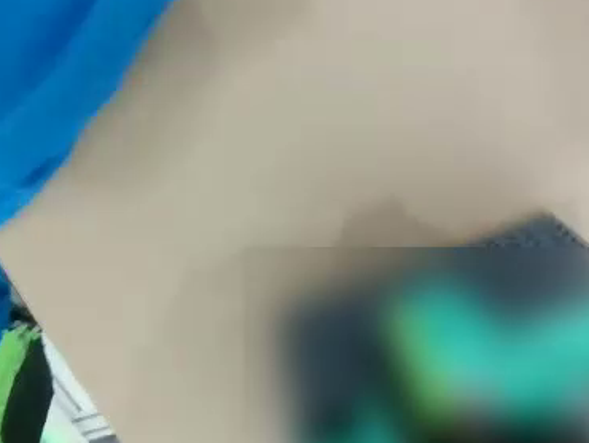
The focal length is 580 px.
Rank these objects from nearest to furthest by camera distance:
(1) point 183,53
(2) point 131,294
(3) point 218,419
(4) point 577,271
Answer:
(1) point 183,53, (4) point 577,271, (2) point 131,294, (3) point 218,419

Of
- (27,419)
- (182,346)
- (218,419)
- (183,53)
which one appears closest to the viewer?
(27,419)

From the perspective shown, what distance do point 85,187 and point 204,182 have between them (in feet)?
0.297

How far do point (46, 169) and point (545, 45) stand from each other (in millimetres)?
391

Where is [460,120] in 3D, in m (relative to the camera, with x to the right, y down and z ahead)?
(0.133, -0.079, 0.446)

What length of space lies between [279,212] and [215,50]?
0.138m

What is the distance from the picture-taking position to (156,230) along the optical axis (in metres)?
0.445

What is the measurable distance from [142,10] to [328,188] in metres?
0.210

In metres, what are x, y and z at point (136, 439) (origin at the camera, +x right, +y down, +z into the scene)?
(-0.160, 0.228, 0.561)

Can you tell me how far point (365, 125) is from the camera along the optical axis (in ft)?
1.419

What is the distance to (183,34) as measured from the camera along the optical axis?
37.5cm

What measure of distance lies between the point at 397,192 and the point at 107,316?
0.265m

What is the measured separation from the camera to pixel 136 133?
1.320 feet

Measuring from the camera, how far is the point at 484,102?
44.2 centimetres

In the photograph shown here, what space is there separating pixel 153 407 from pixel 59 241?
0.672ft

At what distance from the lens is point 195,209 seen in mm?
441

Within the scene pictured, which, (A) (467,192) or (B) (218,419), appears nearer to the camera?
(A) (467,192)

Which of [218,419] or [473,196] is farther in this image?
[218,419]

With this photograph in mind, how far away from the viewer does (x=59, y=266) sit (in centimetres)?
44.4

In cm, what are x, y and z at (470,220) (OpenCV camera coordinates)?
(15.4, 0.0, 49.4)

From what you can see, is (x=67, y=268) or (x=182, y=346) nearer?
(x=67, y=268)

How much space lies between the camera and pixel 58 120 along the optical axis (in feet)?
1.075

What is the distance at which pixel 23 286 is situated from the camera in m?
0.446
